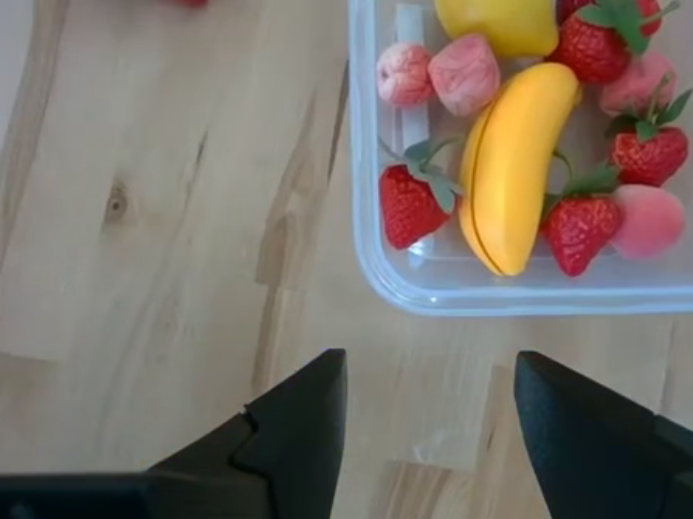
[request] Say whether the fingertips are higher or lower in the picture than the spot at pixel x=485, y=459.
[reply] higher
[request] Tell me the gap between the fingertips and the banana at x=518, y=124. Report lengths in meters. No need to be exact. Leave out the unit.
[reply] 0.13
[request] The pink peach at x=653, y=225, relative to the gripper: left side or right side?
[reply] right
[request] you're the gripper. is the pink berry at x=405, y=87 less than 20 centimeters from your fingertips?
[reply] yep
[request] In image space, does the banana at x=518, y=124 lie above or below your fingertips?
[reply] above
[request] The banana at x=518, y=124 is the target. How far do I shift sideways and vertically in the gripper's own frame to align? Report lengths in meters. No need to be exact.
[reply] right by 0.04, then up by 0.05
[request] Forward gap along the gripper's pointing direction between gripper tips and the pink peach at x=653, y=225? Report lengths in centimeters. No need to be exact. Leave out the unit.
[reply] 11
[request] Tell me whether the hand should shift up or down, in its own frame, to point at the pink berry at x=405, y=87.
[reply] up
